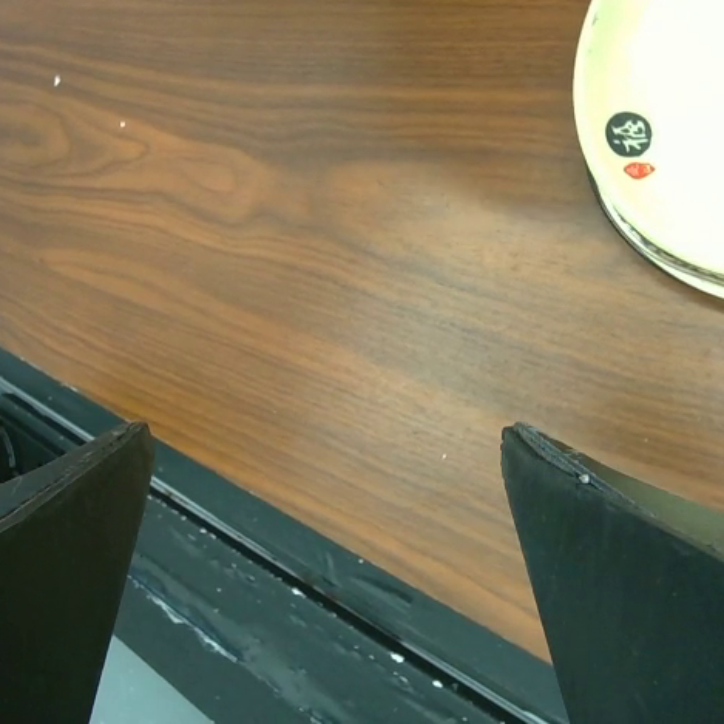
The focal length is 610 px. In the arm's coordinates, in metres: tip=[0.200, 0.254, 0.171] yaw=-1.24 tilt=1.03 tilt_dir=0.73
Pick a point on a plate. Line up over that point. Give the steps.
Plate: at (692, 94)
Spot straight below the gripper: (509, 411)
Gap right in the image ≈ 0.077 m
Gap up in the image ≈ 0.120 m
Image right, in the arm's axes = (cos(yaw), sin(yaw)) = (cos(-1.24), sin(-1.24)) = (0.325, -0.946)
Image up, in the arm's axes = (-sin(yaw), cos(yaw)) = (0.946, 0.325)
Move = gap right * image right + gap up * image up = 0.077 * (0.325, -0.946) + 0.120 * (0.946, 0.325) = (0.139, -0.034) m
New position = tip + move = (0.200, 0.254) + (0.139, -0.034) = (0.339, 0.220) m
Distance to move = sqrt(0.139^2 + (-0.034)^2) = 0.143 m
Lined up before moving (within 0.02 m)? 0.143 >= 0.02, so no
